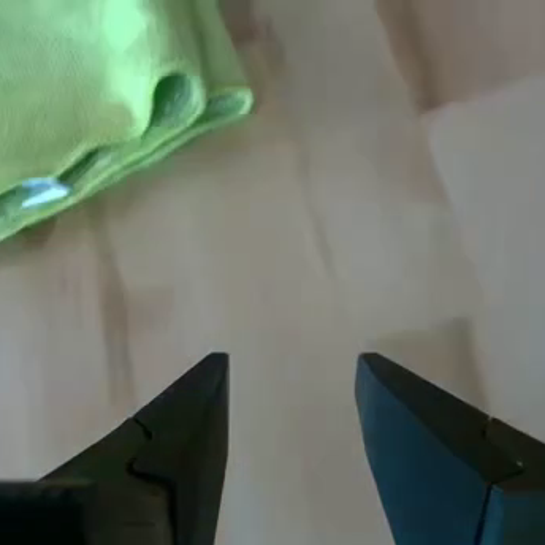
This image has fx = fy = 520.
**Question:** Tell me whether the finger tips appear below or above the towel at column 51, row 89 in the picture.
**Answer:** Below.

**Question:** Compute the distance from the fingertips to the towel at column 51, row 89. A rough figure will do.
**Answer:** 17 centimetres.

